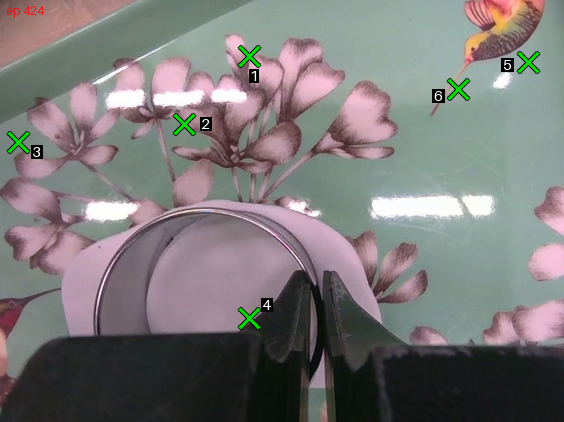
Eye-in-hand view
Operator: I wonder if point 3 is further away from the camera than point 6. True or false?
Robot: true
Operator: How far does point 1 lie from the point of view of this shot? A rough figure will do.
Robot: approximately 169mm
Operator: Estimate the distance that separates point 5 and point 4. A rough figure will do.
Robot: approximately 161mm
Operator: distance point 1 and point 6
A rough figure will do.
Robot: approximately 91mm
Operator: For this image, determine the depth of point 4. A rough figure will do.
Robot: approximately 164mm
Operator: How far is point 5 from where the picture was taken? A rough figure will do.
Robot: approximately 151mm
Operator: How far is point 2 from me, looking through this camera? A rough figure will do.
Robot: approximately 174mm
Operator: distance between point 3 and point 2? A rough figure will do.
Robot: approximately 78mm
